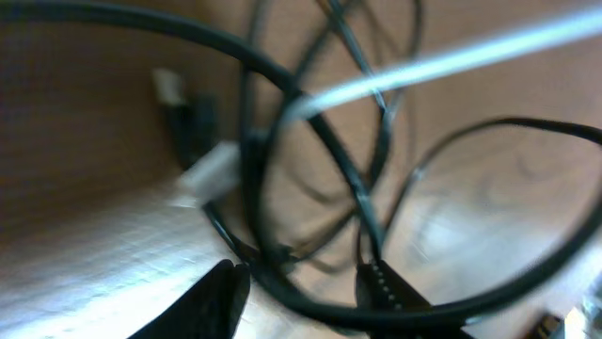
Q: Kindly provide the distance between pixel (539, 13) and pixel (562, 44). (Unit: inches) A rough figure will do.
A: 3 in
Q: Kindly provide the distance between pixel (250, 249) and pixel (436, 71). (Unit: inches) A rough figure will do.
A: 7 in
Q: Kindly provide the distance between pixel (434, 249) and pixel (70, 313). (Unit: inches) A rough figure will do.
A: 9 in
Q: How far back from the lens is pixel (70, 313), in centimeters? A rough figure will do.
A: 11 cm
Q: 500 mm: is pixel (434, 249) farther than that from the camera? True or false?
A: False
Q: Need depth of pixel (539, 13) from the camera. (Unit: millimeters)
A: 300 mm
